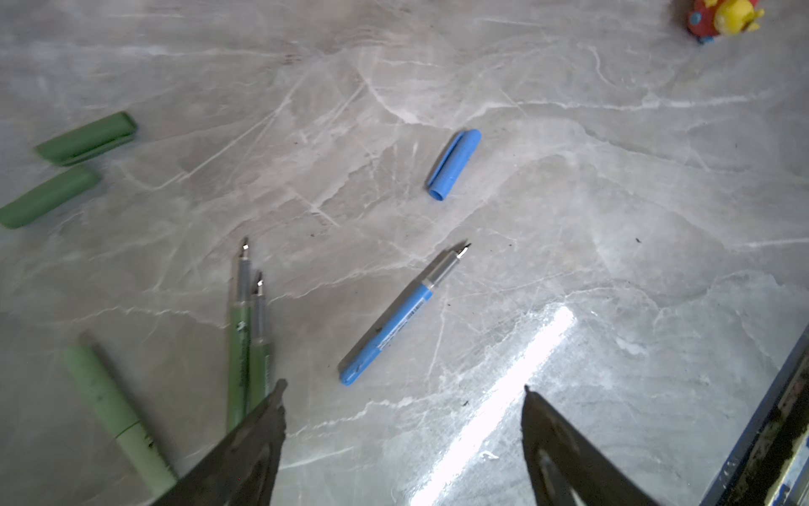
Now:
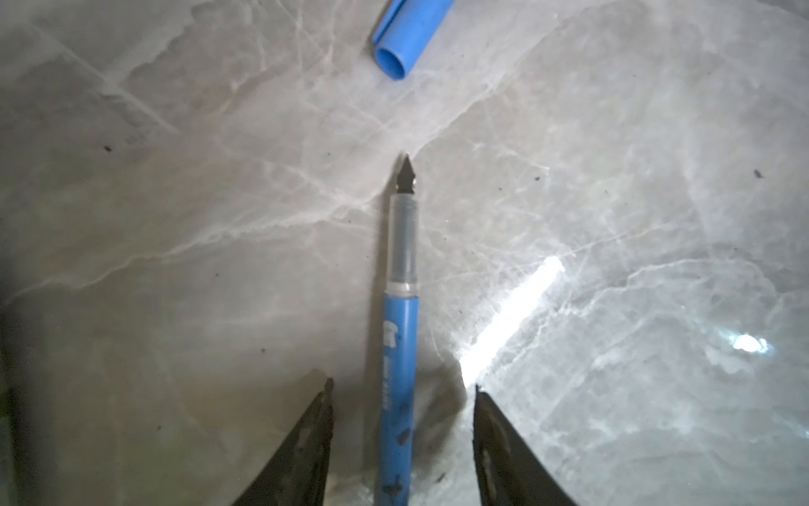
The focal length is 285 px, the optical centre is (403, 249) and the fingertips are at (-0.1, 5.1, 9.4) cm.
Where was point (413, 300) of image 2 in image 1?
[448, 306]
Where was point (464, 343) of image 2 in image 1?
[475, 329]
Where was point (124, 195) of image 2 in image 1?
[318, 256]
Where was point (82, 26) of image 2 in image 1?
[304, 184]
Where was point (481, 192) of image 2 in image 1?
[481, 252]
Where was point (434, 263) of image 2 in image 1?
[458, 288]
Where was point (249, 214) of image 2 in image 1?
[371, 264]
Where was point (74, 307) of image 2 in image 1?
[295, 306]
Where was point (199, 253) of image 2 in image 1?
[348, 282]
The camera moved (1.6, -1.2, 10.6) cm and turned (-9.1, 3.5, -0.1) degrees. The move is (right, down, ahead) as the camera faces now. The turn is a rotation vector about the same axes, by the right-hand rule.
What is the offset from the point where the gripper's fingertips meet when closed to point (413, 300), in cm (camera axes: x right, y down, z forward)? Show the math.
Same point in image 1: (448, 306)
Lens distortion: small, but non-square pixels can throw off triangulation
Depth: about 9.7 cm
Right of the camera = (x - centre x) * depth / focal length = (413 - 403) * 9.7 / 285 = 0.3 cm
Down from the camera = (y - centre y) * depth / focal length = (300 - 249) * 9.7 / 285 = 1.7 cm
Offset = (right, down, depth) - fingertips = (0.3, 1.7, 9.7) - (-0.1, 5.1, 9.4) = (0.4, -3.4, 0.3) cm
Between the fingers? no
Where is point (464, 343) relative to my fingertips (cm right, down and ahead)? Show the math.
Same point in image 1: (475, 329)
Lens distortion: small
Without the rotation = (475, 329) rotated by (9.1, -3.5, 0.1) degrees = (455, 281)
Parallax in y = 281 - 343 = -62 px
Pixels from centre = 281 - 249 = 32 px
Depth = (focal length * move down - pixels from centre * move ahead) / parallax = (285 * (-1.2) - 32 * 10.6) / (-62) = (-342 - 339.2) / (-62) = -681.2 / (-62) = 11.0 cm
Right of the camera: about 2.4 cm
Down from the camera: about 3.4 cm
Offset = (right, down, depth) - fingertips = (2.4, 3.4, 11.0) - (-0.1, 5.1, 9.4) = (2.5, -1.7, 1.6) cm
Between the fingers? no
